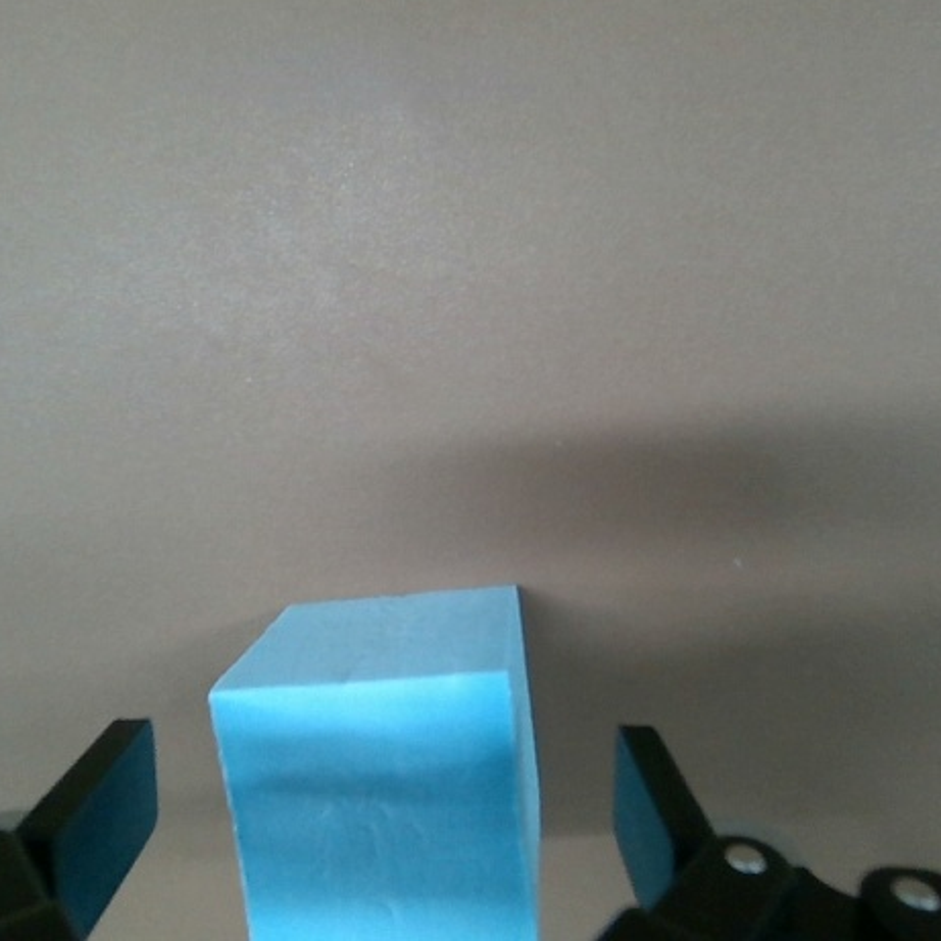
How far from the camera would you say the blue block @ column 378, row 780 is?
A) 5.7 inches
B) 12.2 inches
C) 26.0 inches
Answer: A) 5.7 inches
